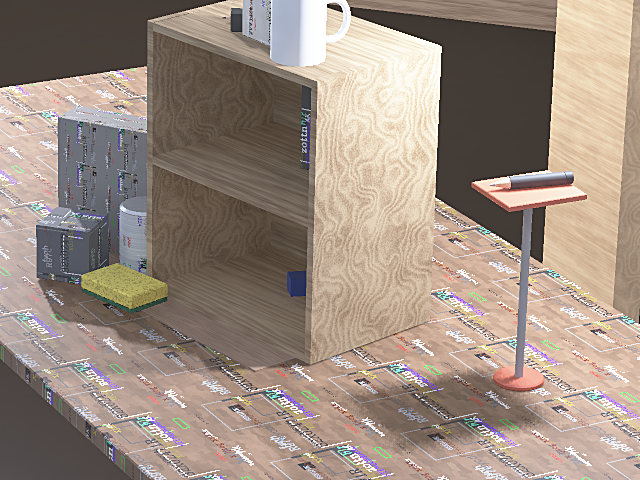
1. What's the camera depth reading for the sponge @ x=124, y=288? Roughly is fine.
The z-distance from the camera to the sponge @ x=124, y=288 is 4.2 m.
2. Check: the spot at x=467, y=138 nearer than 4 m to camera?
nope
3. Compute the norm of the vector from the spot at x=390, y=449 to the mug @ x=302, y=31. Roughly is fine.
The distance from the spot at x=390, y=449 to the mug @ x=302, y=31 is 0.6 m.
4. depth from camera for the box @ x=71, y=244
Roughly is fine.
Along the camera's viewing axis, the box @ x=71, y=244 is 4.3 m out.
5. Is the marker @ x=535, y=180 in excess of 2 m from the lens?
yep
